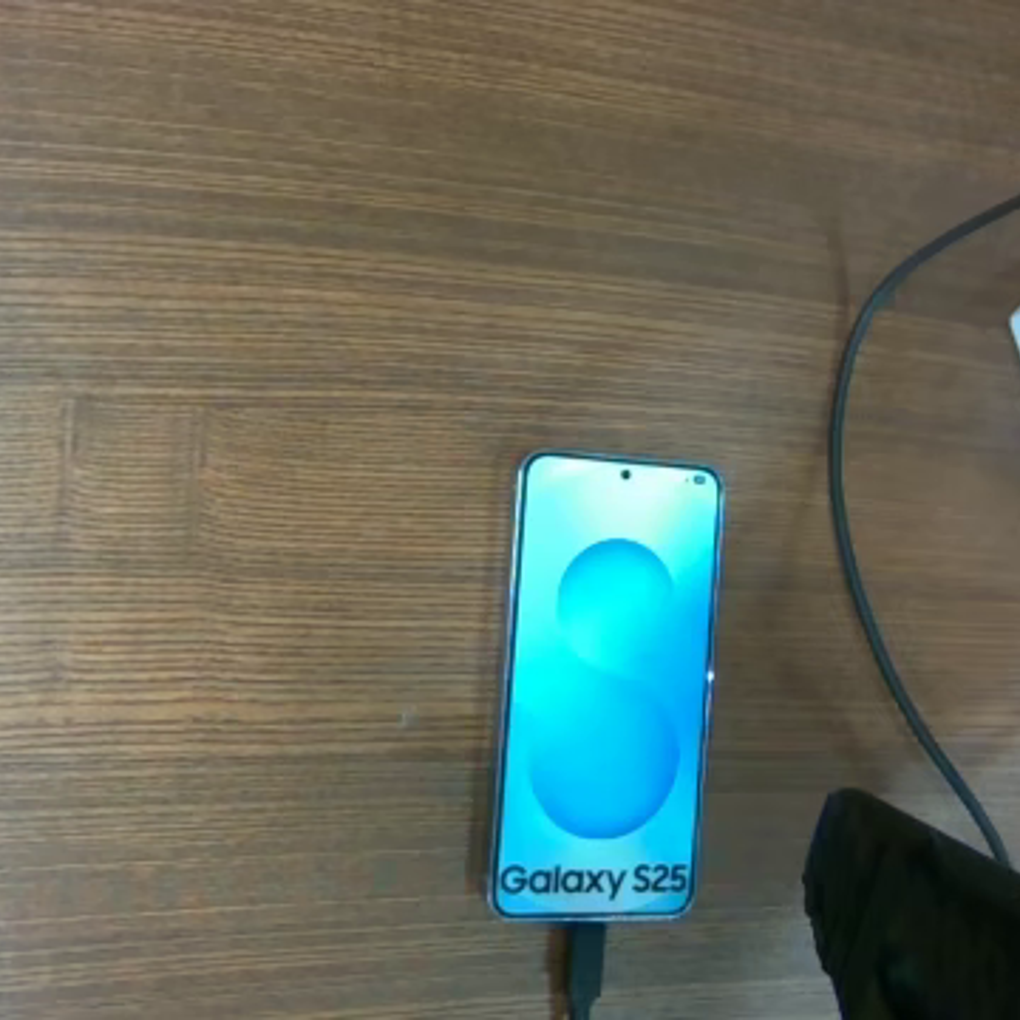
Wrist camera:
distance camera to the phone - 29.1 cm.
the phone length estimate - 14.6 cm.
